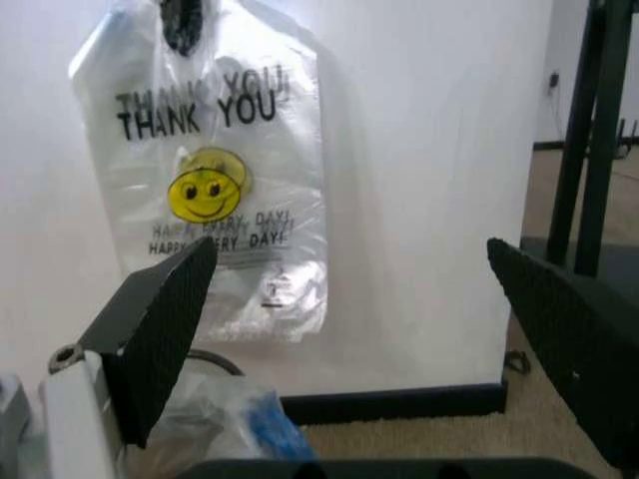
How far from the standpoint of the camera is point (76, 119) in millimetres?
480

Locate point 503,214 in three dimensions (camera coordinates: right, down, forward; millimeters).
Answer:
(306, -33, 528)

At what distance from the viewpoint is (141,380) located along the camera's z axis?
0.243ft

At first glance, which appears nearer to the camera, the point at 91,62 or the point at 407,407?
the point at 91,62

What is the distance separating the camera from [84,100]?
0.43 metres

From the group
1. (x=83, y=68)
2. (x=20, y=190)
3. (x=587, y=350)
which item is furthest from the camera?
(x=20, y=190)

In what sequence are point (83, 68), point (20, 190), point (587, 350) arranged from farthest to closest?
point (20, 190), point (83, 68), point (587, 350)

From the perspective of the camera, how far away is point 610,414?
0.07m

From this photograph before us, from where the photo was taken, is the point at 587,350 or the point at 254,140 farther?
the point at 254,140

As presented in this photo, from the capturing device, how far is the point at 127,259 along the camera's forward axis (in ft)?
1.64

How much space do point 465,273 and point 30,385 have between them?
812 millimetres

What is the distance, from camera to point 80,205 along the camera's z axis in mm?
513

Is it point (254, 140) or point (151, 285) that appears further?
point (254, 140)

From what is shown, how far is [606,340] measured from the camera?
74mm

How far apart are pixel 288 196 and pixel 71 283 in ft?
1.34

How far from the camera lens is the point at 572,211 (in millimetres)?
896

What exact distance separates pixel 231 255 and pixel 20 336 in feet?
1.42

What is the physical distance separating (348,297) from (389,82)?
0.27 meters

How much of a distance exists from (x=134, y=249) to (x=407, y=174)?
43.5 centimetres

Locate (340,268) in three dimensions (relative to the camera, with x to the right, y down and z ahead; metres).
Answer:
(0.040, 0.035, 0.547)

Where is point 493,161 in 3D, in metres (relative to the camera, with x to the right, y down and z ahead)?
(0.277, -0.094, 0.504)

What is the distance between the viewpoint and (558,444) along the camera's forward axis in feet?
1.90

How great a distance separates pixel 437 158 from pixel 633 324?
1.499 feet
